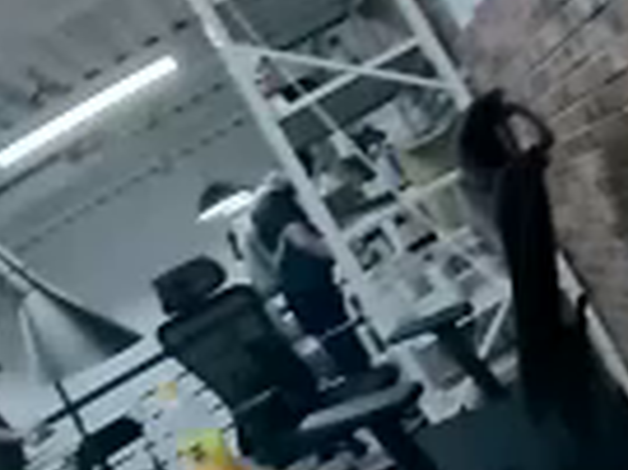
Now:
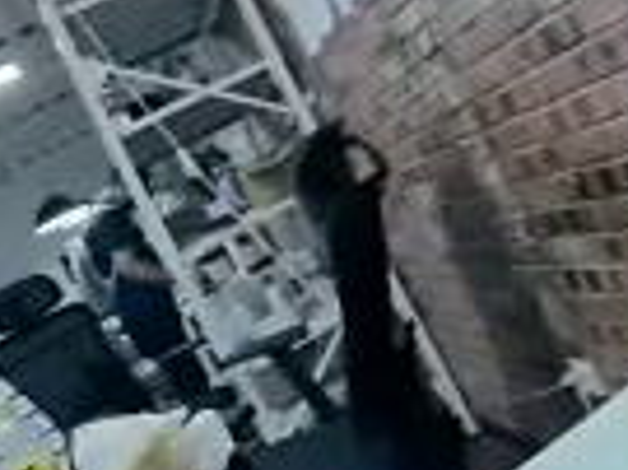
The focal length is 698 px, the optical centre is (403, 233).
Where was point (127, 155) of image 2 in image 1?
[285, 138]
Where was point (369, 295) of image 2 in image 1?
[537, 270]
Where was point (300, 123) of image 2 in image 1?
[454, 98]
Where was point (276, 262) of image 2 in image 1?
[437, 240]
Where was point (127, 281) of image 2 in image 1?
[297, 256]
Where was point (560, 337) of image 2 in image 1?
out of view
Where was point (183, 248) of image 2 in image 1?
[343, 228]
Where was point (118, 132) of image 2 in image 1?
[275, 116]
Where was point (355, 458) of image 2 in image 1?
[526, 438]
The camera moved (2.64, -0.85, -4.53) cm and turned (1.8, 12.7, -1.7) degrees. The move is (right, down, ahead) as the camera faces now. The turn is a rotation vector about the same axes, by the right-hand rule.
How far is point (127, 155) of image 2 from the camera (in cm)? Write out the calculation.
Match in image 1: (285, 138)
Lens distortion: too large to triangulate
Depth ~ 209.0 cm
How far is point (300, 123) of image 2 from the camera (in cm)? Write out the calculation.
Match in image 1: (454, 98)
Lens distortion: small
Without the rotation = (454, 98) rotated by (-1.8, -12.7, 1.7) degrees = (302, 119)
Parallax in y = 119 - 123 = -4 px, too small to triangulate
Depth ~ 227.7 cm
